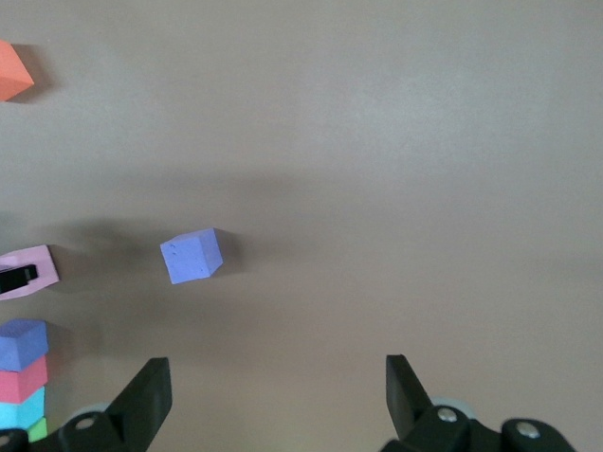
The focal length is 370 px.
**Question:** camera to point (566, 275) distance pls
Roughly is fine. Say it as you would aloud.
**Answer:** fifty-three centimetres

**Question:** camera to point (469, 85) distance pls
Roughly is fine. Say it as you would aloud.
**Answer:** forty-nine centimetres

**Question:** camera to point (149, 221) distance pls
Roughly is fine. Say it as you would aloud.
**Answer:** fifty-eight centimetres

**Question:** camera to point (155, 332) distance pls
Roughly is fine. Say it as you would aloud.
**Answer:** sixty-two centimetres

**Question:** camera to point (199, 175) distance pls
Roughly is fine. Say it as you would aloud.
**Answer:** fifty-five centimetres

**Question:** camera to point (506, 244) distance pls
Roughly is fine. Say it as you would aloud.
**Answer:** fifty-three centimetres

